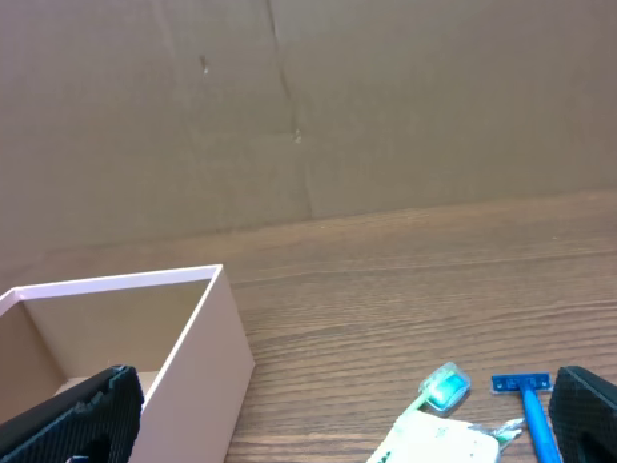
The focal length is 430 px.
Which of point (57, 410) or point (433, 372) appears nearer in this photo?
point (57, 410)

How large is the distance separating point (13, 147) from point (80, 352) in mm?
416

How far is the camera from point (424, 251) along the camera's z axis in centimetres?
50.9

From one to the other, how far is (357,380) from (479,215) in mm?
323

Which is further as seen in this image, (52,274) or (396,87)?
(52,274)

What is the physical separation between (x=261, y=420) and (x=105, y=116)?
1.596 feet

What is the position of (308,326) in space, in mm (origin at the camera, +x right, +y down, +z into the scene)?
(1, 92, 422)

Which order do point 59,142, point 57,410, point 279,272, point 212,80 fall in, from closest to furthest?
point 57,410, point 279,272, point 212,80, point 59,142

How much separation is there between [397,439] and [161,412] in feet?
0.469

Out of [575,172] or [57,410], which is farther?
[575,172]

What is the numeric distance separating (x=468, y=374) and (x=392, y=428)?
3.41 inches

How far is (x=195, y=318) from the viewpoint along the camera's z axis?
0.940 ft

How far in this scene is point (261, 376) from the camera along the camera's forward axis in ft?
1.221

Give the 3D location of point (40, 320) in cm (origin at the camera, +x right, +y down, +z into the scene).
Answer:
(-23.0, 7.7, 38.7)

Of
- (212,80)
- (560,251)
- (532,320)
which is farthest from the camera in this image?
(212,80)

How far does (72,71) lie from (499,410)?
0.639m

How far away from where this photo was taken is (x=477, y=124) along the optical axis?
1.815ft

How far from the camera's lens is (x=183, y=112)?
603 millimetres

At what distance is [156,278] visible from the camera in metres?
0.357

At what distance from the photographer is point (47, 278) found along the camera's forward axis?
64.2 centimetres

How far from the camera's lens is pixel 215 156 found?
625 millimetres

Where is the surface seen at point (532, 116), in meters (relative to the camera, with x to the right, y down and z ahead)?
(0.291, -0.149, 0.539)

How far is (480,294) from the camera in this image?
0.414 metres
